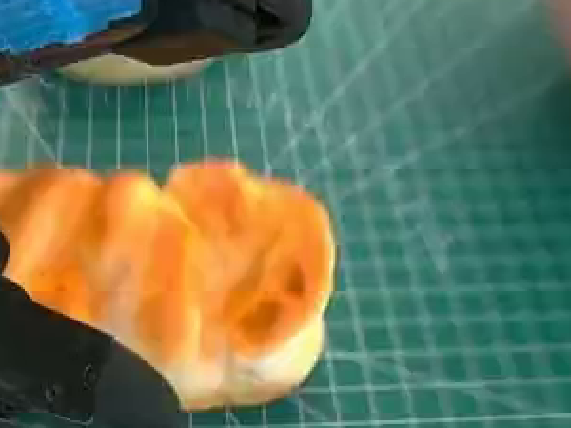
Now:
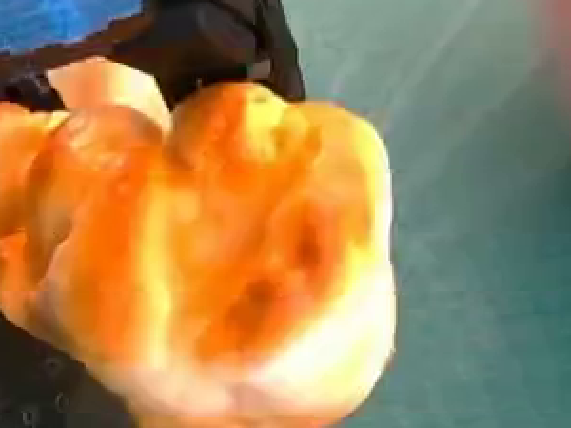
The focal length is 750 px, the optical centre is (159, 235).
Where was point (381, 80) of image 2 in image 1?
[384, 6]
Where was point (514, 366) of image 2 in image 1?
[483, 270]
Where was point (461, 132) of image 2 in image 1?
[454, 60]
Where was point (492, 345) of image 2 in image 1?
[464, 250]
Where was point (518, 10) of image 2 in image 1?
out of view
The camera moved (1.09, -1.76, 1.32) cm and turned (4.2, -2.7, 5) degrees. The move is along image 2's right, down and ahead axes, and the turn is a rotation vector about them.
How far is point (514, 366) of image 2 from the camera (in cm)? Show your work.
Same point in image 1: (483, 270)
Lens distortion: small
Without the rotation = (483, 270) rotated by (-4.2, 2.7, -5) degrees = (532, 296)
Disparity in y = 296 - 366 = -70 px
Pixels from centre = 296 - 235 = 61 px
Depth = (focal length * move down - pixels from centre * move ahead) / disparity = (750 * (-1.76) - 61 * 1.32) / (-70) = (-1320 - 80.52) / (-70) = -1400.52 / (-70) = 20.0 cm
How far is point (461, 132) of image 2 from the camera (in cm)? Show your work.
Same point in image 1: (454, 60)
Lens distortion: small
Without the rotation = (454, 60) rotated by (-4.2, 2.7, -5) degrees = (476, 88)
Disparity in y = 88 - 132 = -44 px
Pixels from centre = 88 - 235 = -147 px
Depth = (focal length * move down - pixels from centre * move ahead) / disparity = (750 * (-1.76) - (-147) * 1.32) / (-44) = (-1320 - (-194.04)) / (-44) = -1125.96 / (-44) = 25.6 cm
